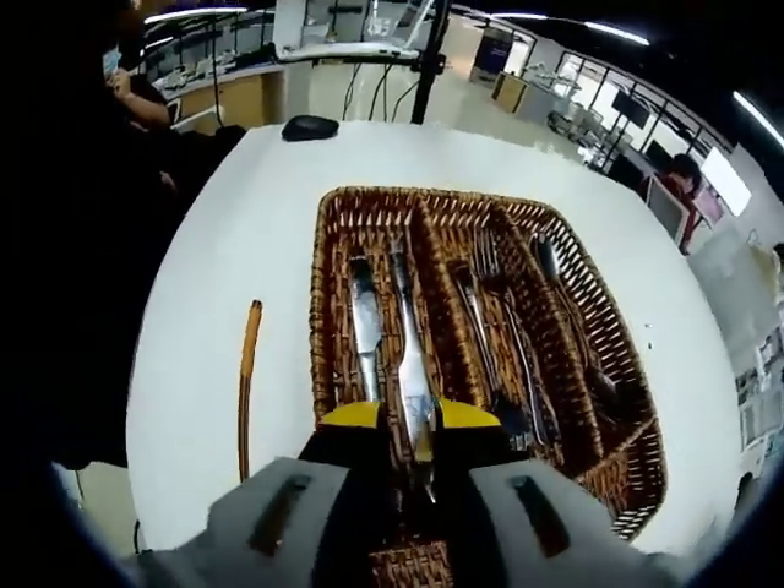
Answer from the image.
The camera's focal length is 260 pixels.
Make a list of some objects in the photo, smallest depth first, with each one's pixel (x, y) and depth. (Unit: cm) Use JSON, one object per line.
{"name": "silver table knife", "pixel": [418, 402], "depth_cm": 16.1}
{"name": "brown wooden chopstick", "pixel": [255, 311], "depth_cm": 18.1}
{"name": "brown wicker basket", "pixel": [588, 370], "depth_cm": 19.0}
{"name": "silver table knife", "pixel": [365, 316], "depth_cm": 19.6}
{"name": "silver fork", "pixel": [491, 276], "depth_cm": 23.7}
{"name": "black computer mouse", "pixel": [299, 128], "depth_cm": 34.3}

